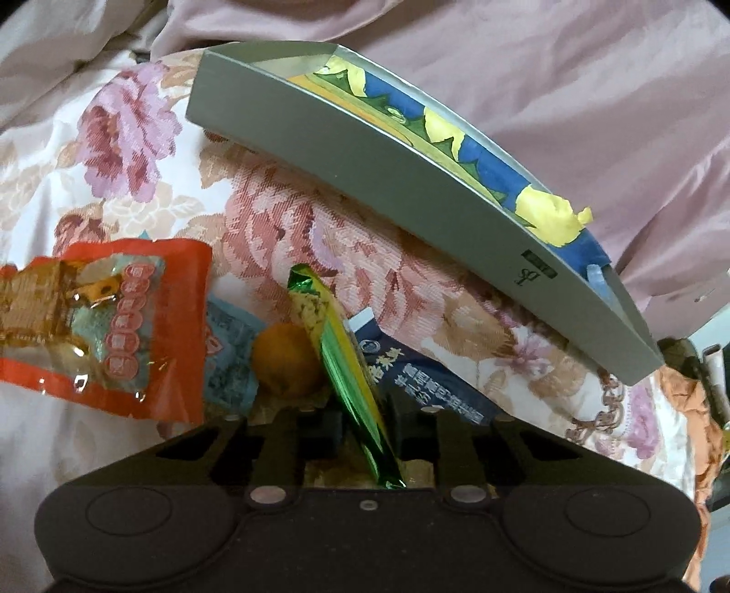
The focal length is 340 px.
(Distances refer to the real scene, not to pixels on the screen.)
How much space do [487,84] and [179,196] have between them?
385mm

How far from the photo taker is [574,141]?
362 millimetres

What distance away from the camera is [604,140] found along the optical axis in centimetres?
34.4

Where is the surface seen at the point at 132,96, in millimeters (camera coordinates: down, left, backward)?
(-145, 158, -151)

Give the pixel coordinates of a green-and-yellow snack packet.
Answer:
[340, 365]

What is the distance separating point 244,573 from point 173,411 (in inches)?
4.00

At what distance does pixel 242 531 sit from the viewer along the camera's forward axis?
47 millimetres

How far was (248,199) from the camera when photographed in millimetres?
189

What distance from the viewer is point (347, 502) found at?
0.187ft

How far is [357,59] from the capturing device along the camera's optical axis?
0.279 metres

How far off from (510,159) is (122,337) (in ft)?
1.273

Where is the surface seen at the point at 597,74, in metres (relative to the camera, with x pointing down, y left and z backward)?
(-0.300, -0.287, -0.273)

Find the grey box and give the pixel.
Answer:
(365,149)

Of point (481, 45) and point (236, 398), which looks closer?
point (236, 398)

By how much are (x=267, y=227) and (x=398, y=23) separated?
0.344m

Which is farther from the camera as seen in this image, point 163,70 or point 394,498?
point 163,70

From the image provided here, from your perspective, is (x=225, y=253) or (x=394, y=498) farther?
(x=225, y=253)

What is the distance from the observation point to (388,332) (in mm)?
215

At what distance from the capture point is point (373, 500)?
0.190ft
